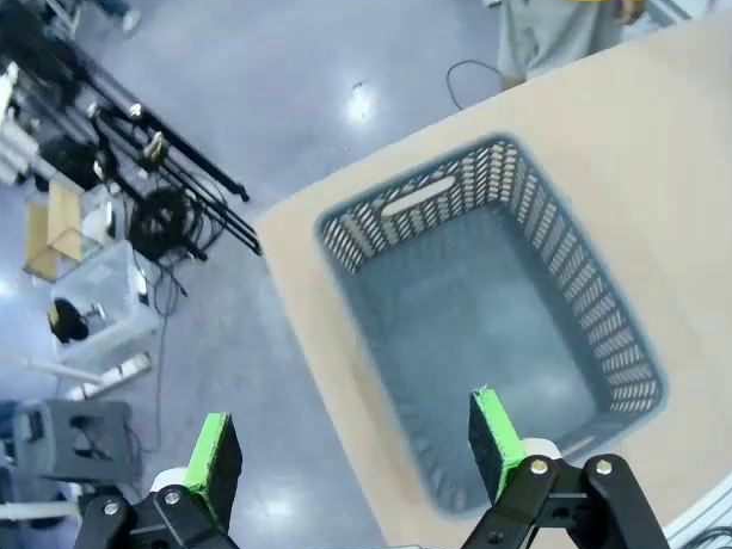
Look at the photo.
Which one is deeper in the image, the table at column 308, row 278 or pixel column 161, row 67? Of pixel column 161, row 67 and the table at column 308, row 278, the one sitting further away is pixel column 161, row 67.
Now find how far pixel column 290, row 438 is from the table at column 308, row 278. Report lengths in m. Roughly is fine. The vector from the table at column 308, row 278 to pixel column 290, row 438 has a length of 1.0 meters.
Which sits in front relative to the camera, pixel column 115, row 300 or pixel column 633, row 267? Comparing pixel column 115, row 300 with pixel column 633, row 267, the nearer to the camera is pixel column 633, row 267.
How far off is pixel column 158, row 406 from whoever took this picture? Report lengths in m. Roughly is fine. The z-distance from the camera to pixel column 158, row 406 is 1.5 meters.
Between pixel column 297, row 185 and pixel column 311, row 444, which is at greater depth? Of pixel column 297, row 185 and pixel column 311, row 444, the one with the larger depth is pixel column 297, row 185.
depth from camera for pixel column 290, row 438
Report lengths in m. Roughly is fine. The camera sees pixel column 290, row 438 at a depth of 1.3 meters.
